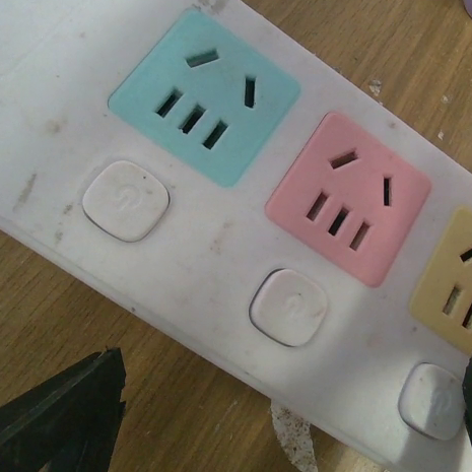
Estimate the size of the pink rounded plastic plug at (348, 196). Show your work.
Actual size: about 3.3 cm
Edge pixels: (295, 160), (406, 235)
Apparent size = sqrt((406 - 295)^2 + (235 - 160)^2) = 134 px
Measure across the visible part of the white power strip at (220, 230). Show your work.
Actual size: about 7.4 cm
Edge pixels: (158, 328), (325, 65)
Apparent size = sqrt((325 - 158)^2 + (328 - 65)^2) = 312 px
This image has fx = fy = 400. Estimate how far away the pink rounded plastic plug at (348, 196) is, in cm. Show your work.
Distance = focal length * actual size / apparent size = 400 * 3.3 / 134 = 9.9 cm
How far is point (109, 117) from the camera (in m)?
0.084
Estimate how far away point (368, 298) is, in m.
0.092
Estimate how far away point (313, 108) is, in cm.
9.7
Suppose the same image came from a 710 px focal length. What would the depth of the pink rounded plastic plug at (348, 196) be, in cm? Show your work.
Distance = focal length * actual size / apparent size = 710 * 3.3 / 134 = 17.5 cm
